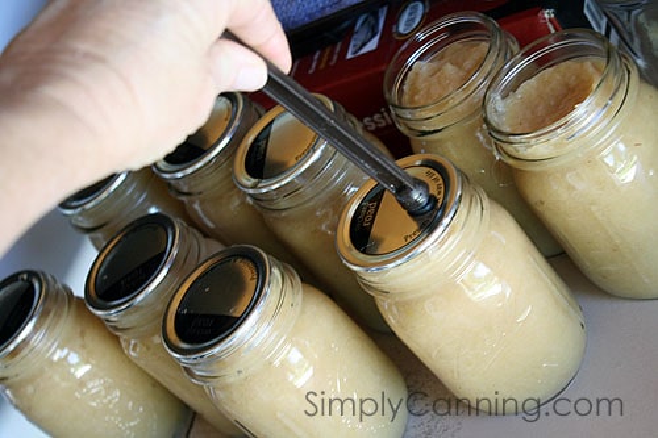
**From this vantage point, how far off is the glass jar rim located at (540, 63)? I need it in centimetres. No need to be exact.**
Approximately 58 cm

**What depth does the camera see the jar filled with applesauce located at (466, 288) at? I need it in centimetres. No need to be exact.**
Approximately 55 cm

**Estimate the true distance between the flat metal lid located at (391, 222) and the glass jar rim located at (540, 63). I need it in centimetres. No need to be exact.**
Approximately 11 cm

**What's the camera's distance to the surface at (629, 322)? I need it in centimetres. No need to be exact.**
Approximately 58 cm

